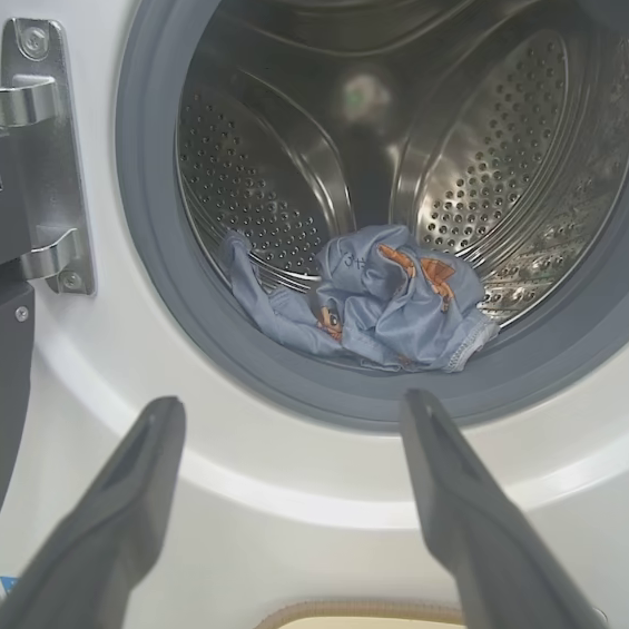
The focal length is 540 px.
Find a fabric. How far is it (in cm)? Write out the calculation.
Position in the image: (389, 315)
Edge pixels: (234, 294), (480, 299)
Span in the image = sqrt((480 - 234)^2 + (299 - 294)^2) = 246 px
Actual span: about 19.5 cm
Depth = focal length * actual span / span in the image = 540 * 19.5 / 246 = 42.8 cm
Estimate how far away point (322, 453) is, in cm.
39.7
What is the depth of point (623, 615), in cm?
48.8
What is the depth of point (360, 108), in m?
0.605
